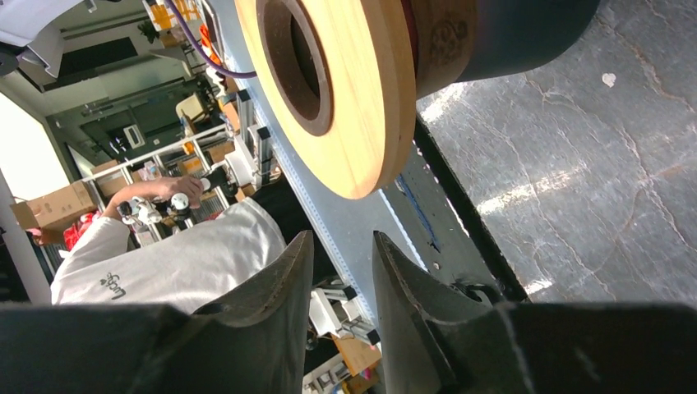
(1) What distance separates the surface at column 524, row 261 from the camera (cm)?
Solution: Depth: 29 cm.
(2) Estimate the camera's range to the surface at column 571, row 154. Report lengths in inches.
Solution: Approximately 8 in.
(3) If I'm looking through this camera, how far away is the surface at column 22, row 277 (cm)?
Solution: Roughly 337 cm.
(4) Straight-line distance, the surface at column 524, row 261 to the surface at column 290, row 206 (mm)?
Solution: Around 928 mm, point to point.
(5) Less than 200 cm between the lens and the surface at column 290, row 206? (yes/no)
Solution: yes
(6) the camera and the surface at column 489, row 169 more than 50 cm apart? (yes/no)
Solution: no
